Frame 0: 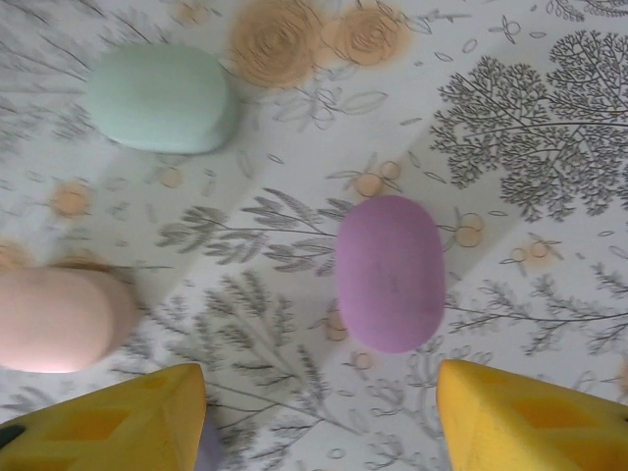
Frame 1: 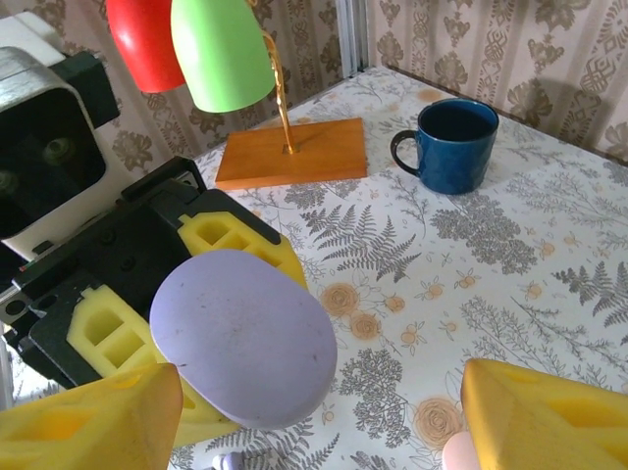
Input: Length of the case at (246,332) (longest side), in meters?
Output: The length of the case at (246,332) is about 0.057 m.
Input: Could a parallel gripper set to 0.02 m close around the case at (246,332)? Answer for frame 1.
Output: No
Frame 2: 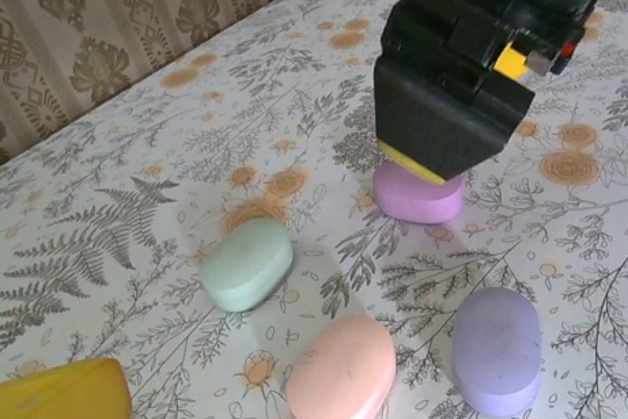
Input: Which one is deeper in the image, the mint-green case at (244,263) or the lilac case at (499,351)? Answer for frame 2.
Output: From the camera's viewpoint, the farther of the lilac case at (499,351) and the mint-green case at (244,263) is the mint-green case.
